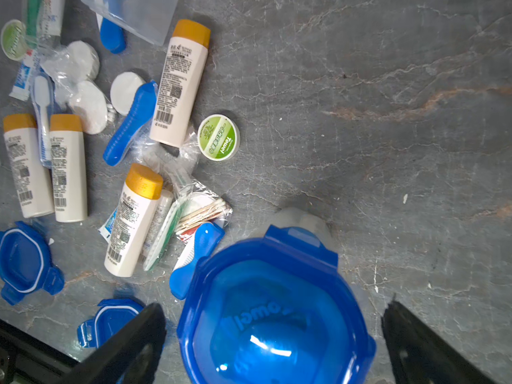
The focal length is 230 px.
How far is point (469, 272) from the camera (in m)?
0.214
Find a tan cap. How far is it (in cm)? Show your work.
Position in the image: (189, 30)
Edges: (175, 26), (209, 37)
Size in pixels = sqrt((209 - 175)**2 + (37 - 26)**2) = 36 px
Physical size ~ 3.6 cm
Distance from the camera = focal length * physical size / size in pixels = 230 * 3.6 / 36 = 23.0 cm
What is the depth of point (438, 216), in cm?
21.6
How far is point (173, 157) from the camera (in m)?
0.258
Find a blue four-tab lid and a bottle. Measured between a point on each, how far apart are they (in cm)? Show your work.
Blue four-tab lid: pixel (271, 328), depth ~ 9.7 cm
Bottle: pixel (185, 61), depth ~ 22.9 cm
Difference across the image ~ 19.4 cm
Depth difference = 22.9 - 9.7 = 13.2 cm
Total distance = sqrt(difference across the image**2 + depth difference**2) = sqrt(19.4**2 + 13.2**2) = 23.5 cm
